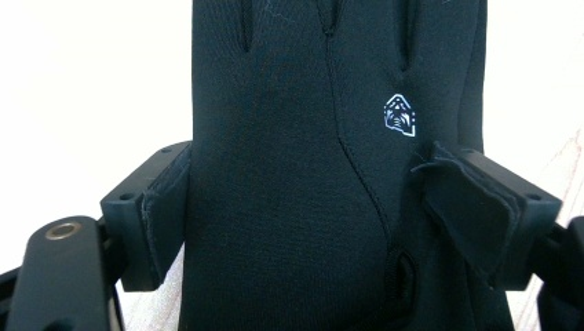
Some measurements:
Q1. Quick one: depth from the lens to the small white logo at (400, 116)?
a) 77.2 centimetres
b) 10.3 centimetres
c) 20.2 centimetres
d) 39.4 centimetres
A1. b

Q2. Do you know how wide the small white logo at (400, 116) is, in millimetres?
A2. 11 millimetres.

